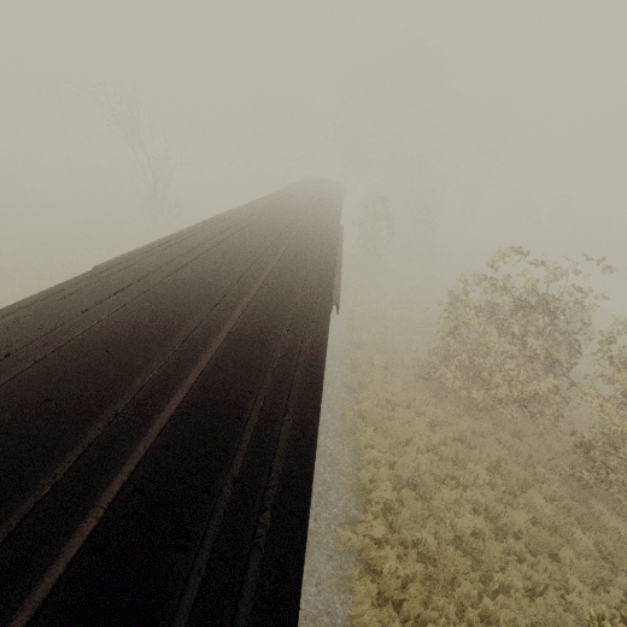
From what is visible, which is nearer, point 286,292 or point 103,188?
point 286,292

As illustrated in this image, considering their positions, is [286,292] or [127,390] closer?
[127,390]

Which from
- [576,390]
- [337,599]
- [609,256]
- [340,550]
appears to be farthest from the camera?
[609,256]

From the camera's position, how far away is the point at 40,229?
27.1m

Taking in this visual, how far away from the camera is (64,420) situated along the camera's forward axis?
2.22m

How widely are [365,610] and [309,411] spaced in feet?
17.7

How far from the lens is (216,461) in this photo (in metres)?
2.28

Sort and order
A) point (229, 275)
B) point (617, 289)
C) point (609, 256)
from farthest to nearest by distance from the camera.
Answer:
point (609, 256) > point (617, 289) > point (229, 275)

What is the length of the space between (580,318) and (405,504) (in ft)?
23.5

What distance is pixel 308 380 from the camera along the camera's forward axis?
345cm

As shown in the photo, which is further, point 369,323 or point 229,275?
point 369,323

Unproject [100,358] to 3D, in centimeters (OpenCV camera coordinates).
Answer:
(-164, 35, 287)

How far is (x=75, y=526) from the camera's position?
1.68 metres

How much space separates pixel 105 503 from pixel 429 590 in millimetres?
7895

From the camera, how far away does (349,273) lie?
1019 inches

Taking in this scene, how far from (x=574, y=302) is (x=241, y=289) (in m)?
10.7

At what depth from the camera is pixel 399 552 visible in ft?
25.9

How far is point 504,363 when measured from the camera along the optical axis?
11055mm

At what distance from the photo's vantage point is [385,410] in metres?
12.3
